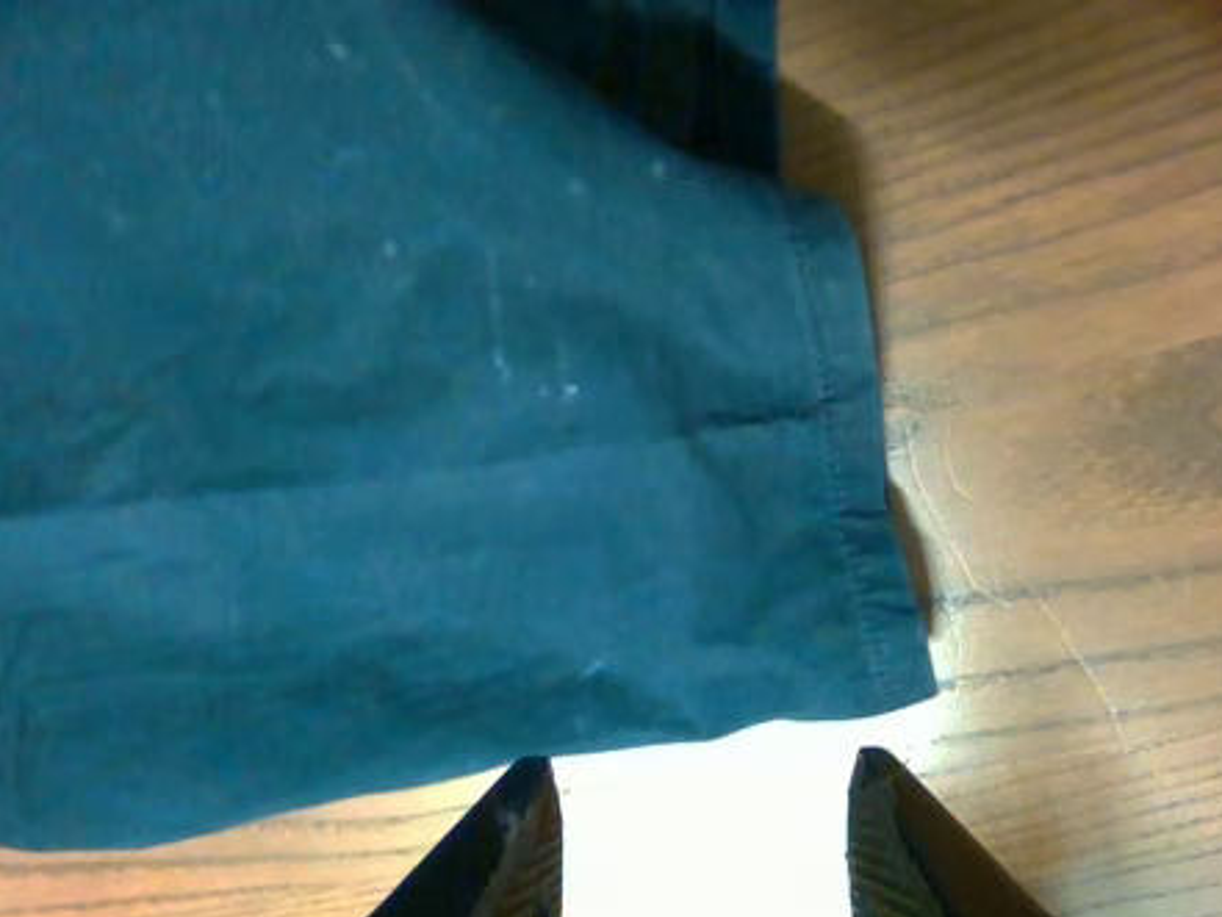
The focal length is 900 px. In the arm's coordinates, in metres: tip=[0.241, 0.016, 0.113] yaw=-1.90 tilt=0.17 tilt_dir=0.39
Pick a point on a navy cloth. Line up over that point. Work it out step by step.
Navy cloth: pixel (353, 452)
Where the gripper would land: (759, 485)
Gap right in the image ≈ -0.101 m
Gap up in the image ≈ 0.005 m
Image right, in the arm's axes = (cos(yaw), sin(yaw)) = (cos(-1.90), sin(-1.90)) = (-0.323, -0.946)
Image up, in the arm's axes = (-sin(yaw), cos(yaw)) = (0.946, -0.323)
Move = gap right × image right + gap up × image up = -0.101 × (-0.323, -0.946) + 0.005 × (0.946, -0.323) = (0.037, 0.094) m
Target = tip + move = (0.241, 0.016) + (0.037, 0.094) = (0.278, 0.110) m
Length of the move = √(0.037² + 0.094²) = 0.101 m
Lined up already (within 0.02 m)? 0.101 ≥ 0.02, so no
